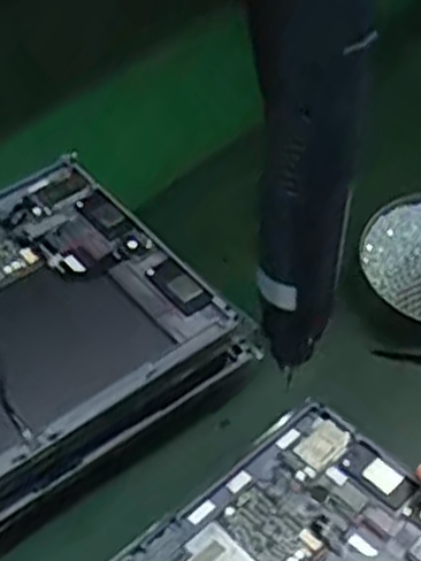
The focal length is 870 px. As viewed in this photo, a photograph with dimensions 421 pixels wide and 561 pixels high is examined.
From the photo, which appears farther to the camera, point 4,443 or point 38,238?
point 38,238

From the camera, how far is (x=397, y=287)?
541 millimetres

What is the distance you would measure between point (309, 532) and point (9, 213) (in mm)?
255

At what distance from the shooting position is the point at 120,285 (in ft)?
1.601

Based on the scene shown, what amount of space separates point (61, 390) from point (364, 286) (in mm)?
196

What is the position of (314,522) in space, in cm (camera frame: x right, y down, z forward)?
(5.0, 11.7, 40.9)

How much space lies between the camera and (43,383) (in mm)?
441

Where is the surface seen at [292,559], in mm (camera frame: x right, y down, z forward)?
(38, 130, 394)

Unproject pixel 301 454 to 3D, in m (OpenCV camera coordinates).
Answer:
(0.047, 0.089, 0.436)

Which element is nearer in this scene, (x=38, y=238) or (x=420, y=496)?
(x=420, y=496)

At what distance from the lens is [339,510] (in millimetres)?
416

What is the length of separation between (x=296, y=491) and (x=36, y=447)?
0.129 metres

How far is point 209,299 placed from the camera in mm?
475

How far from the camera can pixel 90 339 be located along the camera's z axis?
1.513 ft

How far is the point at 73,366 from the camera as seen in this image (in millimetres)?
450

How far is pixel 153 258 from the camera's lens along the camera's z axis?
496 mm

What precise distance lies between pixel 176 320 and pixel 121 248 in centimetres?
6.0

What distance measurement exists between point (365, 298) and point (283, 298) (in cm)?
17.7

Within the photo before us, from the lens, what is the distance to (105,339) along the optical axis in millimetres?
463

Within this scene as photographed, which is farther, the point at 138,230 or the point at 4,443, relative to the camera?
the point at 138,230
